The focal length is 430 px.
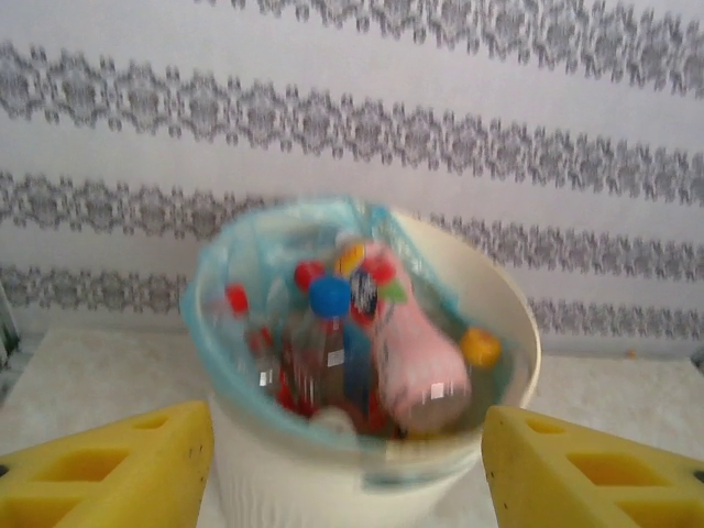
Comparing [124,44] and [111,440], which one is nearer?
[111,440]

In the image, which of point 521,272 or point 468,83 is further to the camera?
point 521,272

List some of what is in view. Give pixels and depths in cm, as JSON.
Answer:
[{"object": "bin", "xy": [330, 490], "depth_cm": 26.2}]

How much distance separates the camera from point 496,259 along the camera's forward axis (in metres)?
0.634

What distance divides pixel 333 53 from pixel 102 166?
0.281 metres

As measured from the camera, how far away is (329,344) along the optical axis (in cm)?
32.8

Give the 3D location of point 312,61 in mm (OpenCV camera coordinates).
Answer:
(-32, -210, 437)

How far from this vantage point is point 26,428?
49.1 centimetres

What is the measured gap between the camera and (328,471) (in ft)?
0.807

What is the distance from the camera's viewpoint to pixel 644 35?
0.461 m

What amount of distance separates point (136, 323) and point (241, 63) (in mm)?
397

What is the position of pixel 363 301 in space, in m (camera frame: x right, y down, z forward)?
(0.015, 0.028, 0.351)

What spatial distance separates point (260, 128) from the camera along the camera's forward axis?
473 millimetres

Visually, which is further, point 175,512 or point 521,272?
point 521,272

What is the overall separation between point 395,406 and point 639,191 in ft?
1.690

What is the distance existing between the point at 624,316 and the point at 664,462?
813 millimetres

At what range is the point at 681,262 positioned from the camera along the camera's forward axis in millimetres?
682

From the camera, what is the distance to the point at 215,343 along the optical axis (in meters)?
0.262
